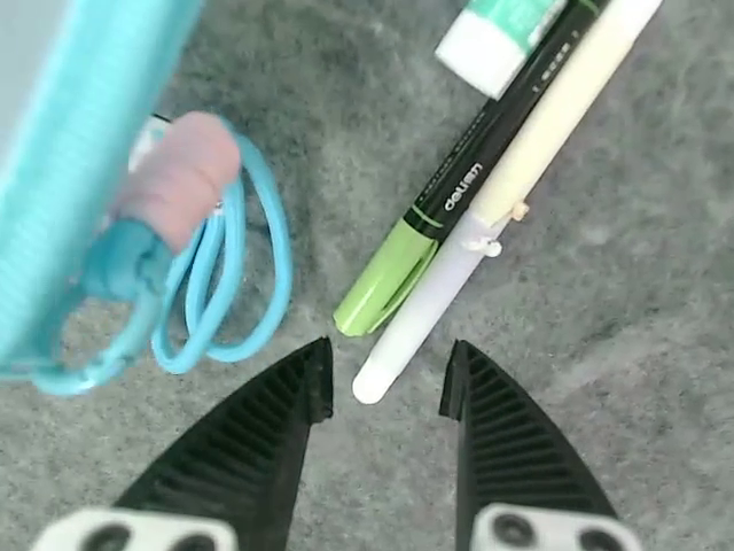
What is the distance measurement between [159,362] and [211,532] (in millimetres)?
104

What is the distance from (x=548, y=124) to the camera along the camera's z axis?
0.461 feet

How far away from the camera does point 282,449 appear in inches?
3.72

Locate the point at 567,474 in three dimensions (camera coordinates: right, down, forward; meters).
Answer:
(0.032, 0.034, 0.088)

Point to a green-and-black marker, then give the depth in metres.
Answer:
(451, 178), 0.145 metres

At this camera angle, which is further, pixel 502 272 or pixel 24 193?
pixel 502 272

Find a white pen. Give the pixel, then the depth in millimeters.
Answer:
(515,172), 144 millimeters

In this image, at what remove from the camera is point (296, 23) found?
5.40 inches

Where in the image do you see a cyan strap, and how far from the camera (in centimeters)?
(233,260), 15.3 centimeters

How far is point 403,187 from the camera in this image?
0.503 feet

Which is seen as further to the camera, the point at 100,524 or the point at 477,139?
the point at 477,139

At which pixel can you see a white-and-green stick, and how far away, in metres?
[506, 30], 0.124 metres

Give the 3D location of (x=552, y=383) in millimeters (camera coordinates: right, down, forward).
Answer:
(60, 37, 178)

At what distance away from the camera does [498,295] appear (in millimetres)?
166

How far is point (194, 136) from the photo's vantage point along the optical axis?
0.347 ft

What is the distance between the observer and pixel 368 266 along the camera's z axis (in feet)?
0.512

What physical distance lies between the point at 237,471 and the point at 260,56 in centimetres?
10.6

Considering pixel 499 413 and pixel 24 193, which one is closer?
pixel 24 193

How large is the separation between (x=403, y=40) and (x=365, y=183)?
0.130 feet

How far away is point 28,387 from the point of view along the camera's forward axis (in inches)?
7.07

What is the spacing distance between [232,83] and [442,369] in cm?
11.0
